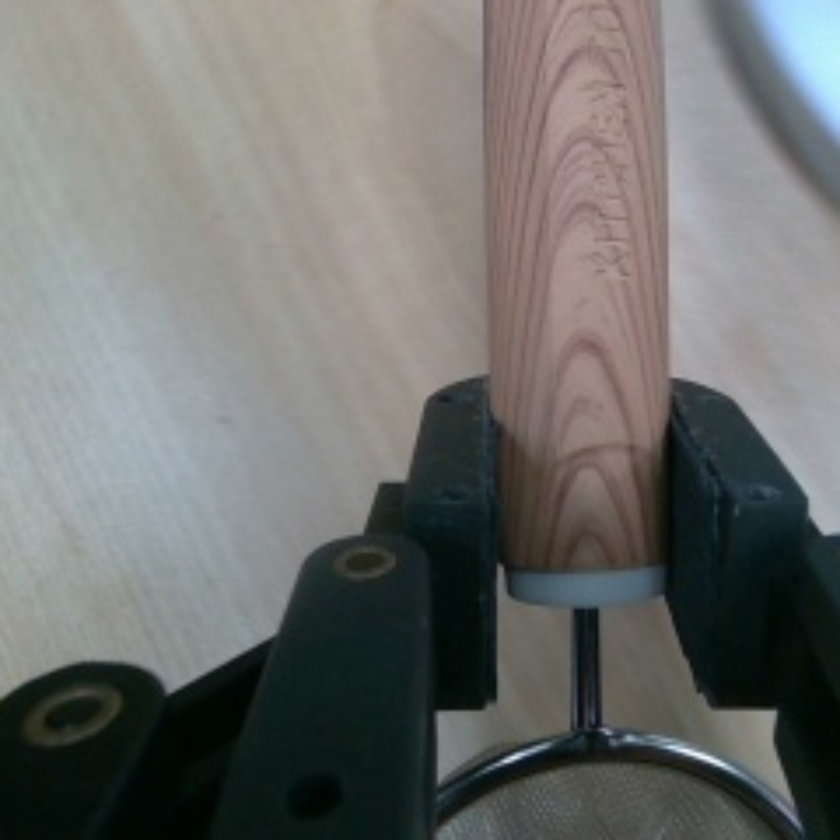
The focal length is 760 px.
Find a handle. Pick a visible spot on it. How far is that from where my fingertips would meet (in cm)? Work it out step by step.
Where the fingertips would meet: at (590, 463), depth ≈ 11.2 cm
Handle: at (579, 264), depth ≈ 9.1 cm
Ahead = object depth − fingertip depth = 9.1 − 11.2 = -2.1 cm
Right of the fingertips ≈ -0.3 cm
Down from the fingertips ≈ -2.5 cm
Straight-line distance = √(ahead² + right² + down²) = √((-2.1)² + (-0.3)² + (-2.5)²) = 3.3 cm
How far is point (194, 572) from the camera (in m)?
0.138
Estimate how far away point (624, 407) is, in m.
0.092
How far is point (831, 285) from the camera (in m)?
0.134
